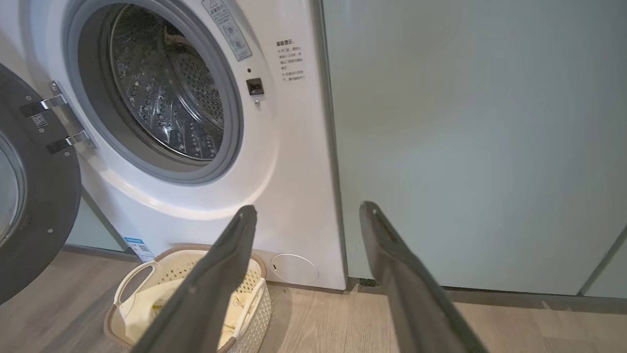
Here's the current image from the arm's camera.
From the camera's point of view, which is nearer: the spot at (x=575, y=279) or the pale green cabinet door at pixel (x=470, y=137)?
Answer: The pale green cabinet door at pixel (x=470, y=137)
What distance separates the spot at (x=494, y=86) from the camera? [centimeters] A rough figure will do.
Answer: 28 centimeters
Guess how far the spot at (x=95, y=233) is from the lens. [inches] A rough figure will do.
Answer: 27 inches
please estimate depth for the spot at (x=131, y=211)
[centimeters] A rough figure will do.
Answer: 57 centimeters
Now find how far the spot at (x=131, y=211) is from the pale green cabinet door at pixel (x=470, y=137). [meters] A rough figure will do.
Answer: 0.69 meters
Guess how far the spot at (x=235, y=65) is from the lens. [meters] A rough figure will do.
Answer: 0.34 meters
